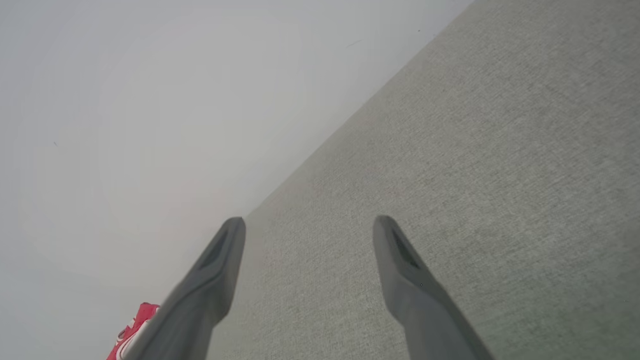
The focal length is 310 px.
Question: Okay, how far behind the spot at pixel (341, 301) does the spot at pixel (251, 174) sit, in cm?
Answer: 41.9 centimetres.

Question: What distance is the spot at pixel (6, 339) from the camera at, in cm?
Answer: 80.5 centimetres.

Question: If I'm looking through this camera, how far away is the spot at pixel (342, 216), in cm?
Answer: 28.4 centimetres.

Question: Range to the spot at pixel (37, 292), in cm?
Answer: 86.9 centimetres.

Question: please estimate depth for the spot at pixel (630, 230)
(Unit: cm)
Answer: 13.2 centimetres.

